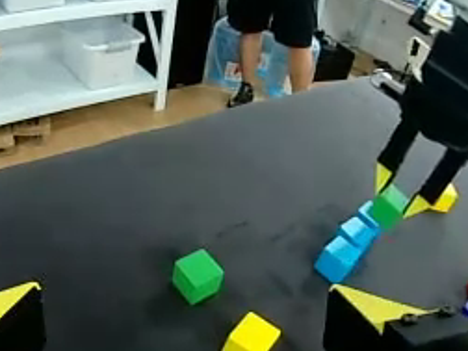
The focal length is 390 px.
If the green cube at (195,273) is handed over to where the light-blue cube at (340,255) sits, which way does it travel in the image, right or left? Right.
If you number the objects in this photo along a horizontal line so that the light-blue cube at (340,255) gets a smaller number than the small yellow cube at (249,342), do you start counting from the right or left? Right.
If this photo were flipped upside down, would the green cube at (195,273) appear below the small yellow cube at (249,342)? Yes.
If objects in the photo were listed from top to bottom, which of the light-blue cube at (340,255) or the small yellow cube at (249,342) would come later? The small yellow cube.
